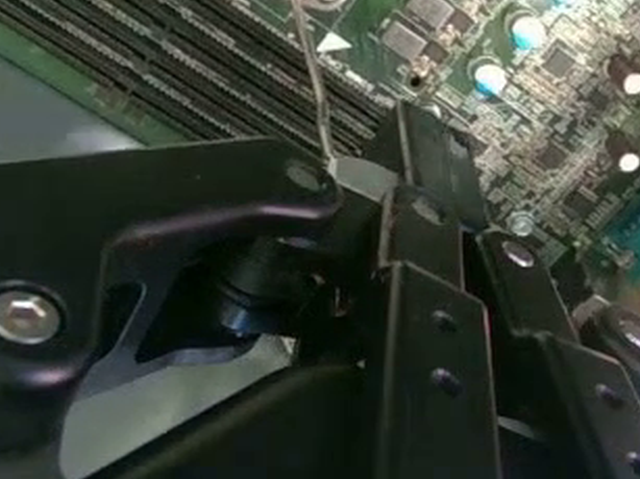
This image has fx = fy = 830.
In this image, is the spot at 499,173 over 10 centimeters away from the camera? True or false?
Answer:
True
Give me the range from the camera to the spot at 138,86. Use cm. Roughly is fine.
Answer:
22 centimeters
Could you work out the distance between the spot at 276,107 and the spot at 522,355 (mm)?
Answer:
134 millimeters
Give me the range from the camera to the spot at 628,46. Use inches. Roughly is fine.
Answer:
8 inches
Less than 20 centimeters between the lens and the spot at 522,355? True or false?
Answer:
True
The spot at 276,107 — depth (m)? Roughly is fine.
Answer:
0.22 meters
